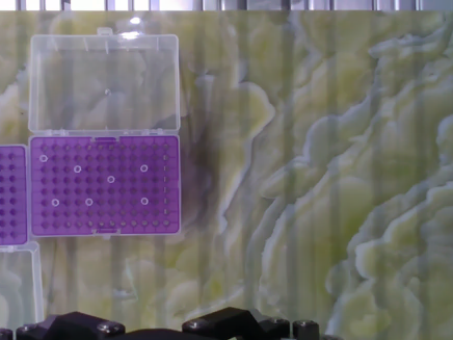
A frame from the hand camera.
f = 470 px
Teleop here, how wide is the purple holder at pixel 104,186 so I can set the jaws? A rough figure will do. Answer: 8 cm
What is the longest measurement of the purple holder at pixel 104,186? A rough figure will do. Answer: 12 cm
